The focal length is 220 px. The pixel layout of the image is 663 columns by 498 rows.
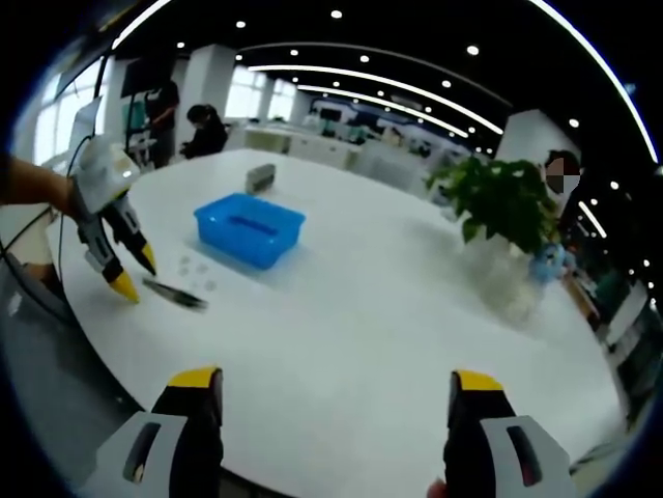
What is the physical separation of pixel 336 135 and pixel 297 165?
4695 mm

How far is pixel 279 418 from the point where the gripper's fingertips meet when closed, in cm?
10.5

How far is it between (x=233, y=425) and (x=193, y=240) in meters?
0.313

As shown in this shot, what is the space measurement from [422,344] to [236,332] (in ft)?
0.800

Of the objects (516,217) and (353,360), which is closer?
(353,360)

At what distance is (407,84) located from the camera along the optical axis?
3.287 meters

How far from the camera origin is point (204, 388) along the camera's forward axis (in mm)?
72

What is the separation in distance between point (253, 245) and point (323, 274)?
120 millimetres

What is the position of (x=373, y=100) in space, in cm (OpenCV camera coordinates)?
(96.6, -410.8, 429.2)

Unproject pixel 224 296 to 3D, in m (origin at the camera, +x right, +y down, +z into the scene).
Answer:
(-0.146, 0.043, 0.259)

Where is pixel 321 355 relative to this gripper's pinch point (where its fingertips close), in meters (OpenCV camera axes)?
(-0.019, 0.042, 0.106)

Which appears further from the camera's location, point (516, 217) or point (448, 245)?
point (448, 245)

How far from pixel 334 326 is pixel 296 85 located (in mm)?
6670

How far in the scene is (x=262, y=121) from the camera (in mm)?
4490

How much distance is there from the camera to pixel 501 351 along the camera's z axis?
0.291 metres

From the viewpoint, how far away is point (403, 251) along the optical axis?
490 mm

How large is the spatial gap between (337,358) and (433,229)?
60.7 centimetres

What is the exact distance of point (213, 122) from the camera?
146.6 cm

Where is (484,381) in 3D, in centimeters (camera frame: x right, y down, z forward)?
(7.4, 5.9, 7.8)

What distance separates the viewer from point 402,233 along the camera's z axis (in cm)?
57.6

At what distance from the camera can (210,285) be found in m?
0.265

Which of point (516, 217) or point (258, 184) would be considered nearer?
point (516, 217)

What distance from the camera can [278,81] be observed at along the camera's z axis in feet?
13.248

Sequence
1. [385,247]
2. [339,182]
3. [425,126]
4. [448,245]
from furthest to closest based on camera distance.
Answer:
1. [425,126]
2. [339,182]
3. [448,245]
4. [385,247]

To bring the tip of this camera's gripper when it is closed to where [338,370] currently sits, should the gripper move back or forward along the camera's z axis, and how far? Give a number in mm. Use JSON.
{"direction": "forward", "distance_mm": 94}

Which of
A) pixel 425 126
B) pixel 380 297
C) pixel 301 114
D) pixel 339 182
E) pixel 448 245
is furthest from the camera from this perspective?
pixel 301 114

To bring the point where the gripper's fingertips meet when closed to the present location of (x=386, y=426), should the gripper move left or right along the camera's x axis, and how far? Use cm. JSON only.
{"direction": "right", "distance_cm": 4.9}
